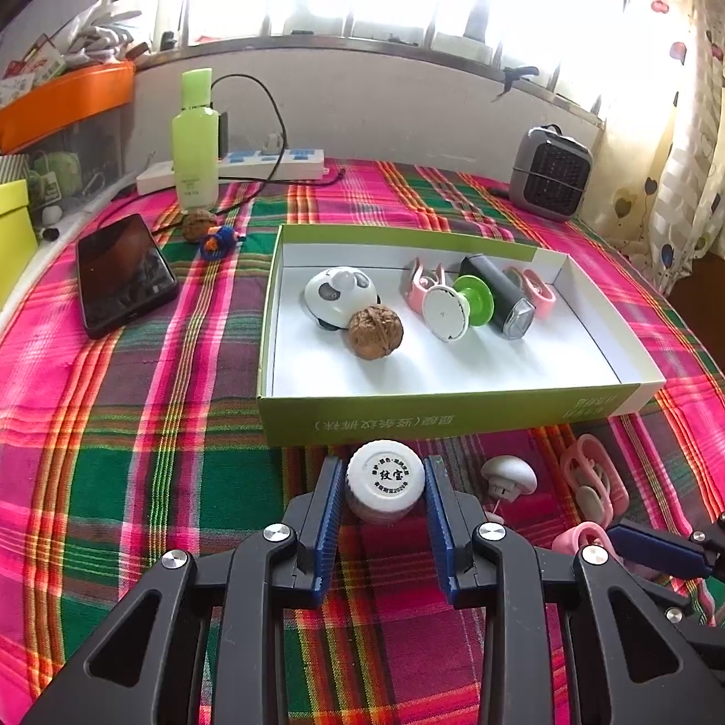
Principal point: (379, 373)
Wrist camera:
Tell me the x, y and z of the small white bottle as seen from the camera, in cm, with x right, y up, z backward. [0.1, -3.3, -10.9]
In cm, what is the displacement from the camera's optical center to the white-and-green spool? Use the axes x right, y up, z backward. [4.2, 4.0, -18.3]
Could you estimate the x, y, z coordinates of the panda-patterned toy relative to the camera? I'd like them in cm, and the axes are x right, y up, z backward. [-2.5, 4.7, -18.9]
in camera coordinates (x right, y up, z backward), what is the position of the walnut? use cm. [-0.3, 2.4, -17.3]
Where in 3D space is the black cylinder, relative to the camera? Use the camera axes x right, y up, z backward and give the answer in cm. [7.6, 5.2, -20.8]
